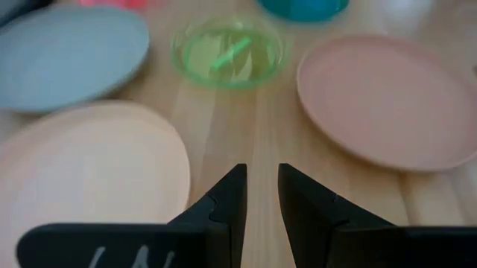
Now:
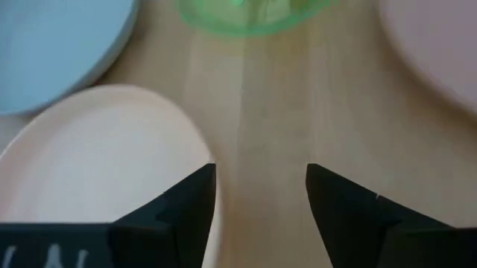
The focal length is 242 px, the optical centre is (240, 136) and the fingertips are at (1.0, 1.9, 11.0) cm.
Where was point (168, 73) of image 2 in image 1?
[160, 104]
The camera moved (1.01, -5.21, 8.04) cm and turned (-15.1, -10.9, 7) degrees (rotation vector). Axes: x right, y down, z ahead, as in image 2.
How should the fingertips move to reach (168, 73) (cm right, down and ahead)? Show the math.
Match in image 1: (160, 104)
Lens distortion: small
With the camera's turn undone = (160, 104) rotated by (15.1, 10.9, -7) degrees = (198, 46)
Disparity in x = 198 − 168 = 30 px
Pixels from centre = 198 − 240 = -42 px
Depth = (focal length × move right − pixels from centre × move ahead) / disparity = (242 × 1.01 − (-42) × 8.04) / 30 = (244.42 − (-337.68)) / 30 = 582.1 / 30 = 19.4 cm
Right of the camera = (x − centre x) × depth / focal length = (168 − 240) × 19.4 / 242 = -5.8 cm
Down from the camera = (y − centre y) × depth / focal length = (73 − 136) × 19.4 / 242 = -5.1 cm
Offset = (right, down, depth) − fingertips = (-5.8, -5.1, 19.4) − (1.0, 1.9, 11.0) = (-6.8, -7.0, 8.4) cm
Between the fingers? no
